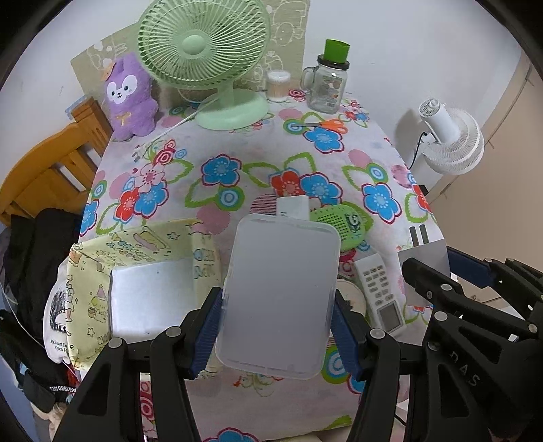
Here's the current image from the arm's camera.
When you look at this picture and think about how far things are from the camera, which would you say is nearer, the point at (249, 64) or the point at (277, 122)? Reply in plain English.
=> For the point at (249, 64) versus the point at (277, 122), closer to the camera is the point at (249, 64).
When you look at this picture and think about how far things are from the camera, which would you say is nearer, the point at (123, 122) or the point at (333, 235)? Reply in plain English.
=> For the point at (123, 122) versus the point at (333, 235), closer to the camera is the point at (333, 235).
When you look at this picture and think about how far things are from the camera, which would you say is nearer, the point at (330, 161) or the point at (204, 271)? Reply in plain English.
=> For the point at (330, 161) versus the point at (204, 271), closer to the camera is the point at (204, 271).
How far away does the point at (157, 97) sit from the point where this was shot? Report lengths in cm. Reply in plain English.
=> Relative to the camera, the point at (157, 97) sits at a depth of 40.0 cm.
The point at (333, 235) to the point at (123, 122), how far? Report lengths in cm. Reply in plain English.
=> From the point at (333, 235) to the point at (123, 122) it is 52.0 cm.
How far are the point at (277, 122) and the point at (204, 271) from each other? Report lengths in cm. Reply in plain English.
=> From the point at (277, 122) to the point at (204, 271) it is 36.7 cm.
